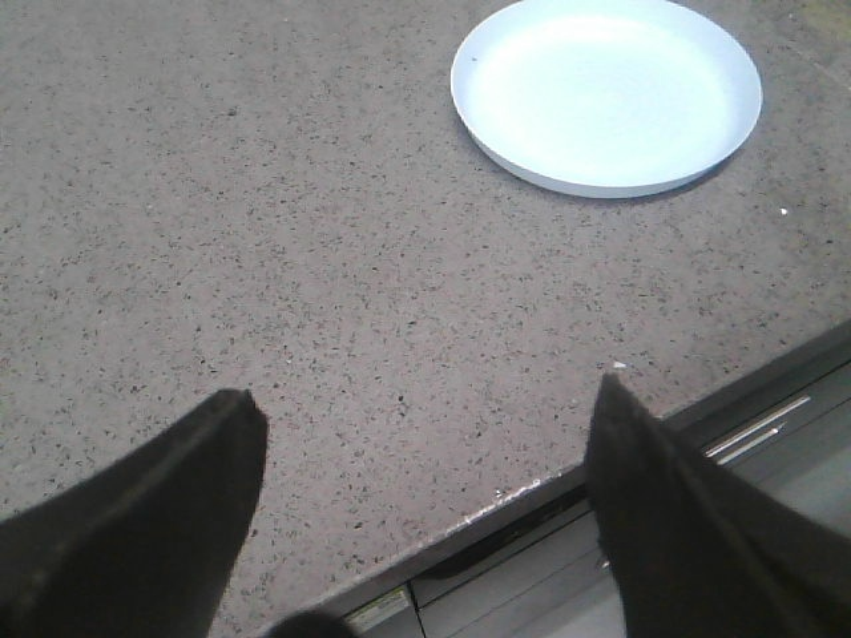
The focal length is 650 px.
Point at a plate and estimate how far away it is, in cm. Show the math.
Pixel: (595, 99)
Edge pixels: (454, 99), (761, 99)
Size in pixels = 761 − 454 = 307 px
Actual size ≈ 17.9 cm
Distance = focal length × actual size ÷ size in pixels = 650 × 17.9 ÷ 307 = 37.9 cm
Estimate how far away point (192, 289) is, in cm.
34.6
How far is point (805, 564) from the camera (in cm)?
6.7
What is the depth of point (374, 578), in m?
0.26
